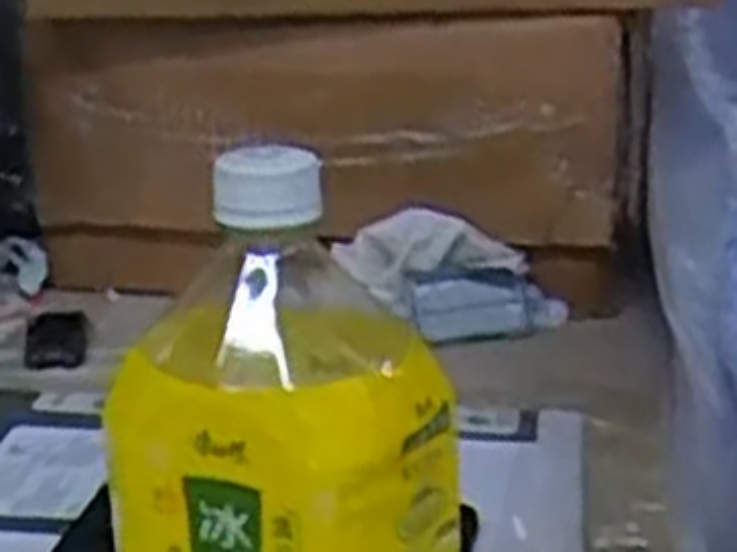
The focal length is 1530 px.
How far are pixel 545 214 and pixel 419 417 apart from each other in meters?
0.436

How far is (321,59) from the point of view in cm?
81.4

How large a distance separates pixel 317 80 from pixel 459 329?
0.523 ft

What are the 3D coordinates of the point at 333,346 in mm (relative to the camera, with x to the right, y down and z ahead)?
(-11, 23, 505)

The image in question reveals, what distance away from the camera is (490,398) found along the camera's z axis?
2.559 ft

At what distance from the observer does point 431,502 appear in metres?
0.469

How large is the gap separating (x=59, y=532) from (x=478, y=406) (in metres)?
0.228

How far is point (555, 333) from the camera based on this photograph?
2.789ft

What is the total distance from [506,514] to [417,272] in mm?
229

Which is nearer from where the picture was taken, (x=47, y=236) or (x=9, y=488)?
(x=9, y=488)

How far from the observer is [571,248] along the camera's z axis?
0.864 meters

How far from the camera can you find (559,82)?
2.694ft

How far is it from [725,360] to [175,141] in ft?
1.255

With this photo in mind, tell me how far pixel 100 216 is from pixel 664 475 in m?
0.389

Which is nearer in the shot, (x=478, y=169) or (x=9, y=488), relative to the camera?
(x=9, y=488)

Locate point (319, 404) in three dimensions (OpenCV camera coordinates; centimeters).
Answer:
(-1.4, 3.6, 42.7)

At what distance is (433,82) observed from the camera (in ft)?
2.693

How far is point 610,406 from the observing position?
768 mm

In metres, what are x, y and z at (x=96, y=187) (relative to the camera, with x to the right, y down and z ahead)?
(-0.159, -0.051, 0.897)

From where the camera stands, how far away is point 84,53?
0.851 metres
